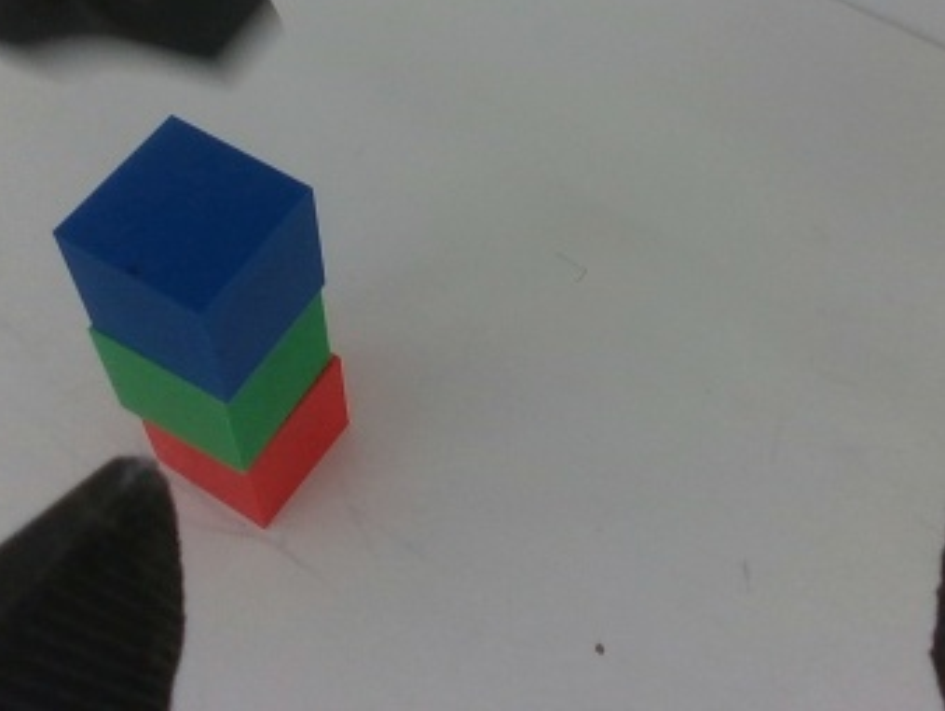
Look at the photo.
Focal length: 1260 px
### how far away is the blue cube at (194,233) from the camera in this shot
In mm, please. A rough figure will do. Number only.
350

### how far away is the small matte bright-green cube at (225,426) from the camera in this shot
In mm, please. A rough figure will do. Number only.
388

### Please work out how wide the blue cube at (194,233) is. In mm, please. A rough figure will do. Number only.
69

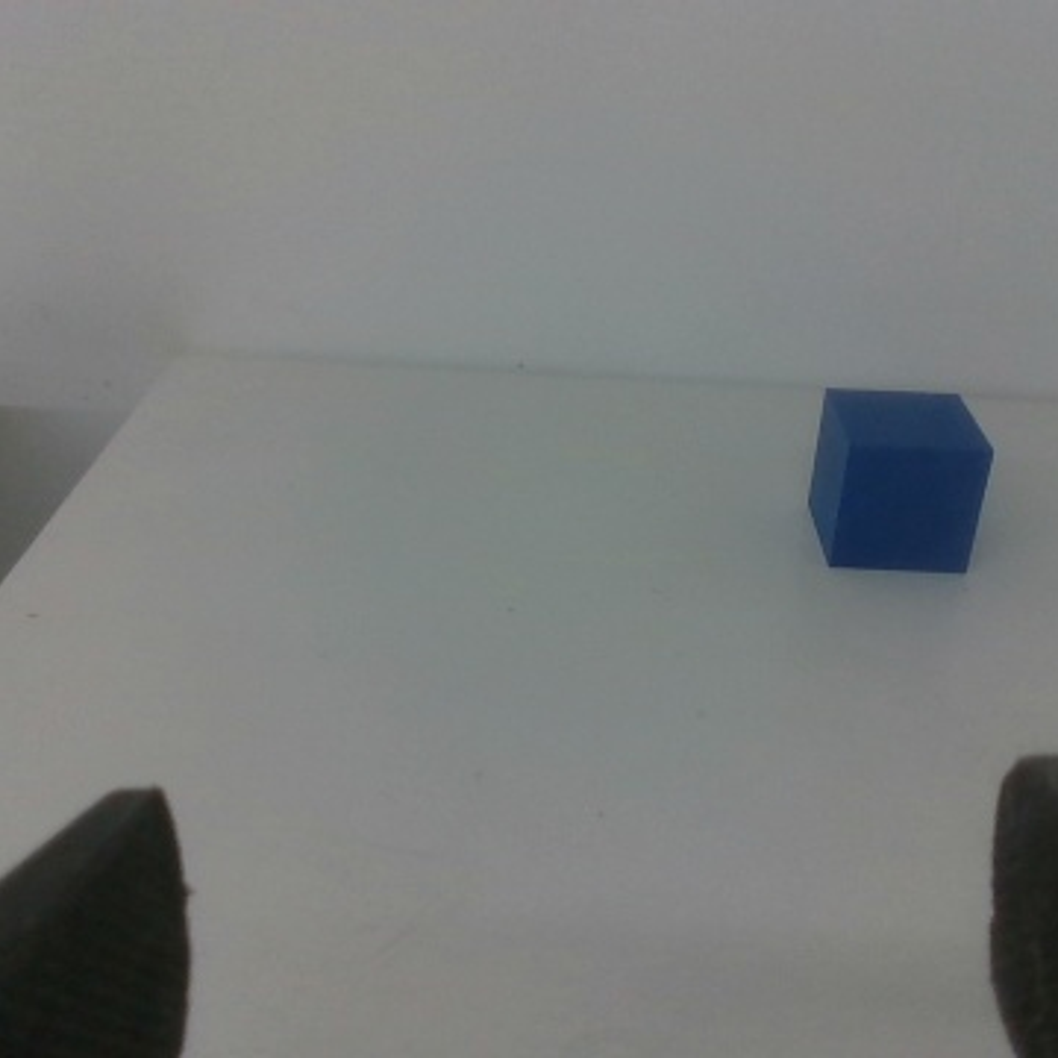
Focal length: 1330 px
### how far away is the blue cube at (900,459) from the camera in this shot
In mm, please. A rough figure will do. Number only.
463

